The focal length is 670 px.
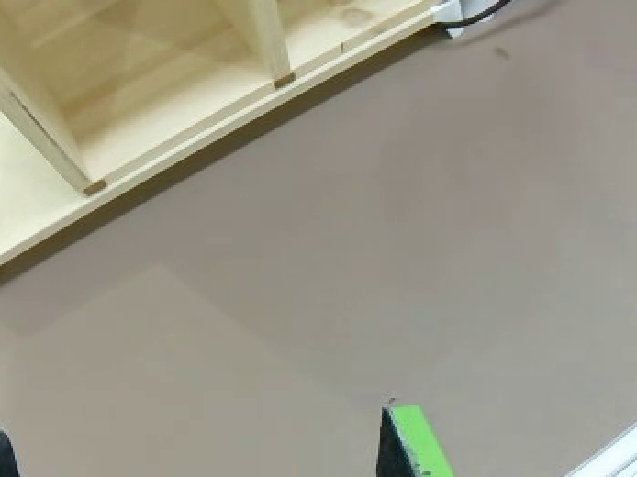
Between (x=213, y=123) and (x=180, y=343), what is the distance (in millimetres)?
193

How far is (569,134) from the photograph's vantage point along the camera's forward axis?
60.1cm

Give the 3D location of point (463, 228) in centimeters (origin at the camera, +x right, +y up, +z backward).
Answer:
(12.8, 0.9, -57.6)

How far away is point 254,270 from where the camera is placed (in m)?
0.578

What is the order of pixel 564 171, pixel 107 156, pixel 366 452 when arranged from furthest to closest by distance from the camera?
pixel 564 171 → pixel 107 156 → pixel 366 452

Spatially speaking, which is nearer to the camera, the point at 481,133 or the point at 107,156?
the point at 107,156

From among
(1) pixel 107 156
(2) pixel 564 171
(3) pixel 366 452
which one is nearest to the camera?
(3) pixel 366 452

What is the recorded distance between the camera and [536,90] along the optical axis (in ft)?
2.037

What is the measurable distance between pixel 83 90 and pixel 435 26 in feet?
1.174

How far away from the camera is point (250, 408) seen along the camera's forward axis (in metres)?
0.534

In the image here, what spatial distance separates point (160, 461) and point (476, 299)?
29.7 cm

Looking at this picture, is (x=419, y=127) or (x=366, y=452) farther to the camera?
(x=419, y=127)

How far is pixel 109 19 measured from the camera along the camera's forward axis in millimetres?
610

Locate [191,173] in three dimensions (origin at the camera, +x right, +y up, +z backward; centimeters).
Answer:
(-11.9, 6.2, -61.8)

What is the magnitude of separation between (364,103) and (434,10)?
113 mm

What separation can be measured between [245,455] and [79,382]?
163 millimetres

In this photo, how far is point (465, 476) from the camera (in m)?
0.499

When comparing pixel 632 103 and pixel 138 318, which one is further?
pixel 632 103

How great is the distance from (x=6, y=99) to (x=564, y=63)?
1.700 feet

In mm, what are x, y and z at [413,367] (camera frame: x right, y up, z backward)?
(80, -105, -536)

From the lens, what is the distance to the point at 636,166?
1.913 feet

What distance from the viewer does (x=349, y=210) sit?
23.30 inches

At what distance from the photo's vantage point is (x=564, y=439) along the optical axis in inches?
19.78
